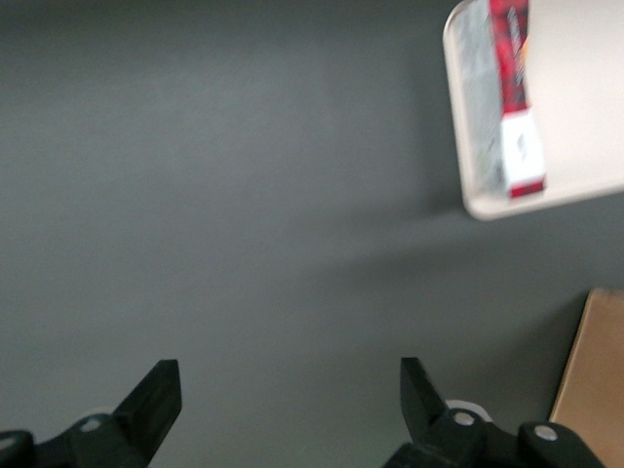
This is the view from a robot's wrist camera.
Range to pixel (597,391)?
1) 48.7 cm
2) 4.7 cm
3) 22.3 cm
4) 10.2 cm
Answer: 1) 48.7 cm
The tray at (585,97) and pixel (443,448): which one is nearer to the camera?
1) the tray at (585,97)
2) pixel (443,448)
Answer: 2) pixel (443,448)
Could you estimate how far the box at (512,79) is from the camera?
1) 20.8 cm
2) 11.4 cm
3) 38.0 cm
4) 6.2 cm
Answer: 3) 38.0 cm
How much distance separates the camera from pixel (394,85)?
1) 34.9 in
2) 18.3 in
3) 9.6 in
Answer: 2) 18.3 in
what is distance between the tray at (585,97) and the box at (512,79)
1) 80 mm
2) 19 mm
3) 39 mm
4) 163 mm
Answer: 4) 163 mm
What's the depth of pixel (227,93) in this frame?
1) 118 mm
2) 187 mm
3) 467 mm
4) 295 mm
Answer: 3) 467 mm
